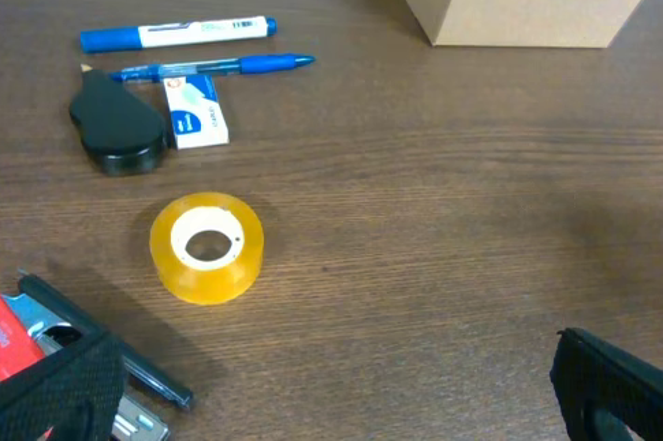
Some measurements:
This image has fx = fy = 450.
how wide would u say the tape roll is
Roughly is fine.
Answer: 5 cm
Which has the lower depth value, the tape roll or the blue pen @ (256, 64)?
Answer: the tape roll
